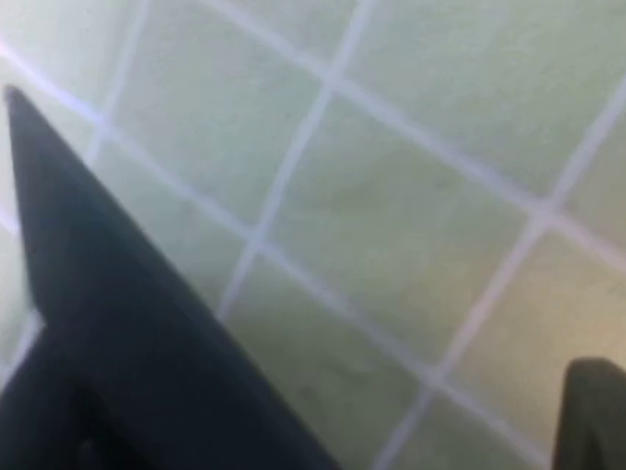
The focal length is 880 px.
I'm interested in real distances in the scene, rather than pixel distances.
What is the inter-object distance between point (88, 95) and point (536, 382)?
0.121m

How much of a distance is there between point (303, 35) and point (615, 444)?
112 mm

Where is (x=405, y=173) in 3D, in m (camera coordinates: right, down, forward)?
(0.018, -0.012, 0.172)

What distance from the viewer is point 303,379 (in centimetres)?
19.1

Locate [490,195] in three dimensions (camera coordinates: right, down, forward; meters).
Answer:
(0.033, -0.007, 0.164)

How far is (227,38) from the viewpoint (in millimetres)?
188

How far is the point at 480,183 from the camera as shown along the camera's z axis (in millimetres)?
165

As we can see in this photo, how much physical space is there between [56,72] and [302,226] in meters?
0.075

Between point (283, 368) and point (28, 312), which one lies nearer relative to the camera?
point (283, 368)

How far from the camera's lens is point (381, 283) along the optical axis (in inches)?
7.01

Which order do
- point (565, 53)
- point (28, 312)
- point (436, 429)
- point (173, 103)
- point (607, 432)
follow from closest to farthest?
1. point (607, 432)
2. point (565, 53)
3. point (436, 429)
4. point (173, 103)
5. point (28, 312)

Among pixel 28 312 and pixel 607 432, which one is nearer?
pixel 607 432

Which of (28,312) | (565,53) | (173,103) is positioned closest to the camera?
(565,53)

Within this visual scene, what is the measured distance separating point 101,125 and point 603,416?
145 mm

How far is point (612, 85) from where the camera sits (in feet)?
0.494

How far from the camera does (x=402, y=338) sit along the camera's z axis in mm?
178

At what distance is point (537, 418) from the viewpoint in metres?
0.166

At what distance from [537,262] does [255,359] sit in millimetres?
68

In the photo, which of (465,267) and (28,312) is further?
(28,312)

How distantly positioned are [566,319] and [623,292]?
0.011 meters

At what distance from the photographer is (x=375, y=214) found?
0.177m

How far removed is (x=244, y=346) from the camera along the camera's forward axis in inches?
7.81

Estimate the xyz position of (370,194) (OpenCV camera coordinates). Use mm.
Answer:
(11, -8, 176)
